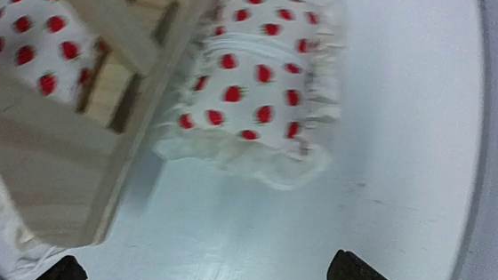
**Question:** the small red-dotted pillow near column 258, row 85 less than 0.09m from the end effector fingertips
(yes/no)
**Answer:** no

